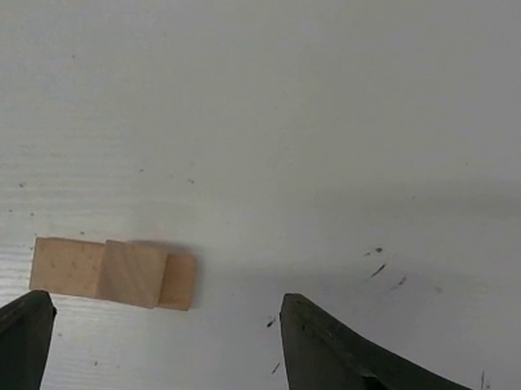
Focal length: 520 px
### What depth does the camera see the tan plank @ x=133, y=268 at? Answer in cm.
The camera is 25.5 centimetres from the tan plank @ x=133, y=268.

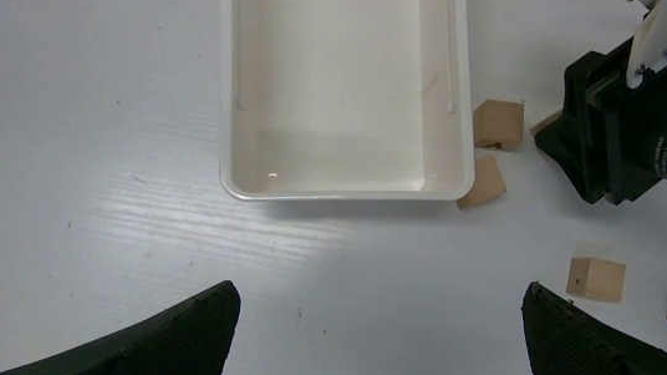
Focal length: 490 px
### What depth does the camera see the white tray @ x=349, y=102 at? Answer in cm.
The camera is 36.7 centimetres from the white tray.

